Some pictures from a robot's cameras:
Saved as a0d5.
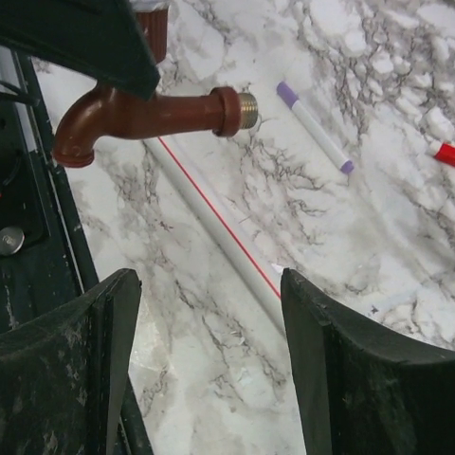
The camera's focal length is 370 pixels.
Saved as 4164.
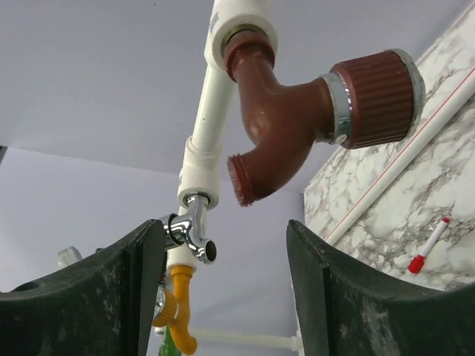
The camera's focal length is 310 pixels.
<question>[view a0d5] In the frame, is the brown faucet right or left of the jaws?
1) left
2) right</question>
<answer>1)</answer>
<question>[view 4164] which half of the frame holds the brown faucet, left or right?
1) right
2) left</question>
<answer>1)</answer>
